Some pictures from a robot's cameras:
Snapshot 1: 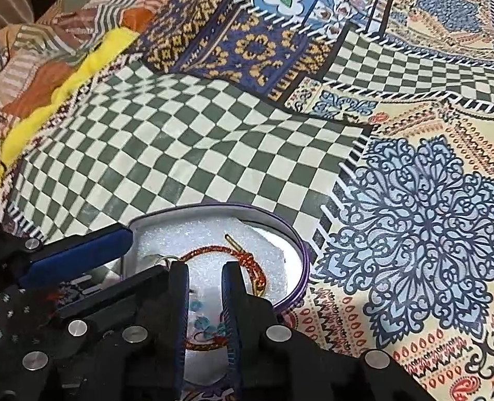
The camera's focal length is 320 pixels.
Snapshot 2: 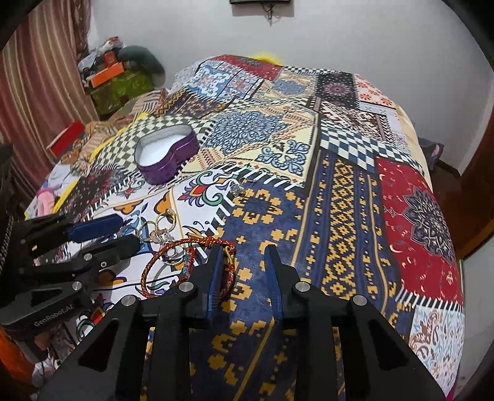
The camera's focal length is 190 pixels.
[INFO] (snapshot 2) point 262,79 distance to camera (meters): 0.537
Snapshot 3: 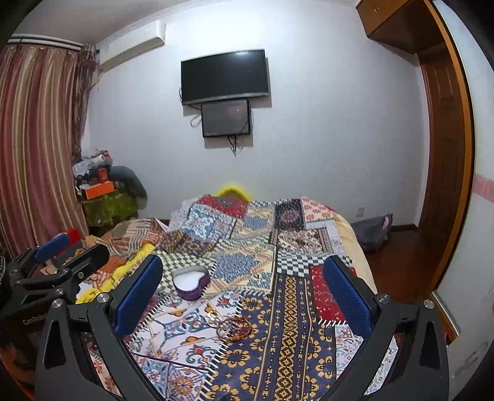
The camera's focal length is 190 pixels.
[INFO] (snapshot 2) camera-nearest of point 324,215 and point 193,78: point 324,215
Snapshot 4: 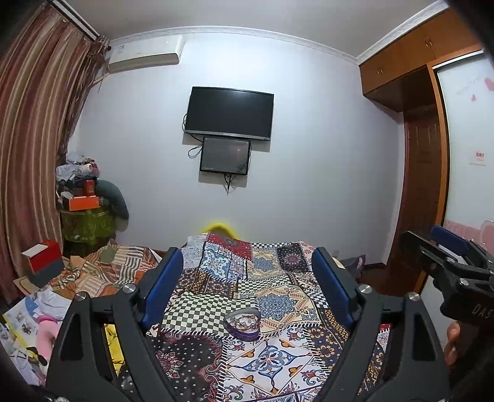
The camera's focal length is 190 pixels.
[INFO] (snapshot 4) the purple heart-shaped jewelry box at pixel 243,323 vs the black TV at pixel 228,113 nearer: purple heart-shaped jewelry box
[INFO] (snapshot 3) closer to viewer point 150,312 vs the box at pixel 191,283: point 150,312
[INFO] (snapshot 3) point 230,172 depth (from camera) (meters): 1.639
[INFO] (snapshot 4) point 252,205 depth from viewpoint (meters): 1.678
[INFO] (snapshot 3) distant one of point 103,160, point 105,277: point 103,160
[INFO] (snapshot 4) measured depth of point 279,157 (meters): 1.640
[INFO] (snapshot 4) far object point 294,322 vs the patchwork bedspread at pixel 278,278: patchwork bedspread at pixel 278,278
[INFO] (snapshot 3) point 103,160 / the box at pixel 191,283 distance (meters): 1.674
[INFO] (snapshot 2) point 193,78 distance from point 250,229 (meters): 0.525
